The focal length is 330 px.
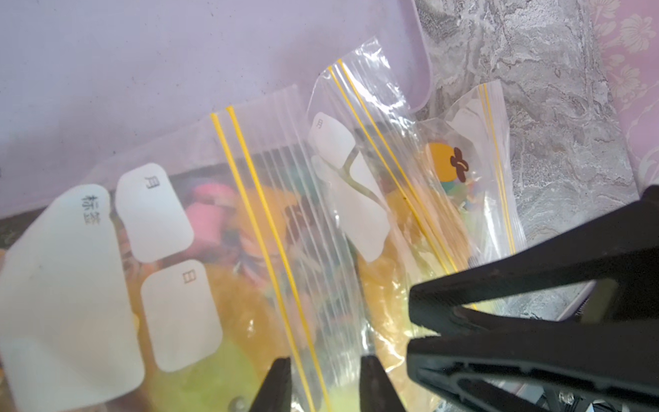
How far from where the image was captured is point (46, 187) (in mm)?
137

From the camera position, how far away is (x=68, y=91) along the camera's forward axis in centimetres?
14.3

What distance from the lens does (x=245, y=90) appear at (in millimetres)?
185

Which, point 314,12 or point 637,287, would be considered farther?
point 314,12

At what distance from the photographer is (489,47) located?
32.4 centimetres

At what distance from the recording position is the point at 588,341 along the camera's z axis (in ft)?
0.27

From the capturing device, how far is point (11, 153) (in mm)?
132

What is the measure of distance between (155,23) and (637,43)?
652 millimetres

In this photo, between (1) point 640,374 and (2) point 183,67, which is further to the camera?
(2) point 183,67

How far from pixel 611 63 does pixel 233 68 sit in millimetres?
617

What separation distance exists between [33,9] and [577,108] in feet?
1.70

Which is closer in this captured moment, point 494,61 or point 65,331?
point 65,331

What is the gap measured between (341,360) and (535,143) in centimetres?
32.8

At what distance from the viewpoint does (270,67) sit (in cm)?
19.4

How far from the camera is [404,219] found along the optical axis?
0.581ft

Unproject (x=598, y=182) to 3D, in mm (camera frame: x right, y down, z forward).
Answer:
(340, -29, 425)

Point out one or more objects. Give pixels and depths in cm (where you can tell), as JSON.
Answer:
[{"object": "lilac tray", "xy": [86, 19], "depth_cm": 14.7}, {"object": "clear bag", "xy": [267, 220]}]

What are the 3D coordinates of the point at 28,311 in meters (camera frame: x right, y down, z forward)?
(-0.074, 0.024, 0.084)
